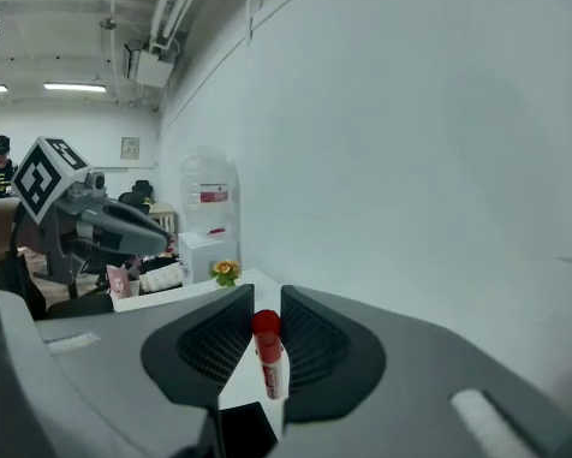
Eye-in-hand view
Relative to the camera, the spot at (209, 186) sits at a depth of 34.9 inches.
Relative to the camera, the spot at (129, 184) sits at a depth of 138.6 inches.
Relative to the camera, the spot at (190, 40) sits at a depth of 55.5 inches.
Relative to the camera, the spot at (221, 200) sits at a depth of 37.4 inches.
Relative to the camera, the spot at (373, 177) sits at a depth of 18.5 inches.
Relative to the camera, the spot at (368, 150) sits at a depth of 18.1 inches.
